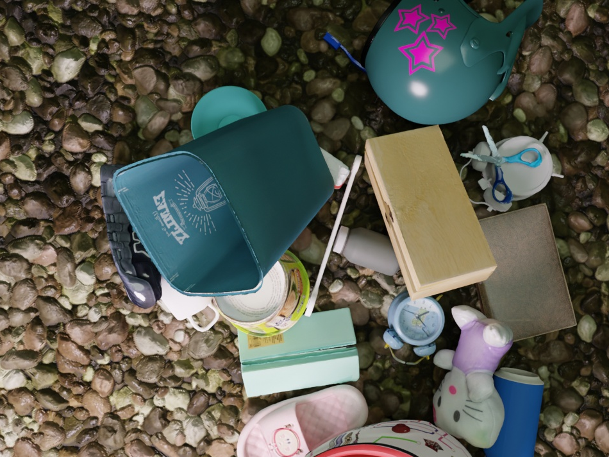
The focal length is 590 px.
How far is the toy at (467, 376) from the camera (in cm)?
91.4
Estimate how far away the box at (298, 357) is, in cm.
95.0
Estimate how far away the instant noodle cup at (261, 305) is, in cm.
89.7
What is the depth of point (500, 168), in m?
0.920
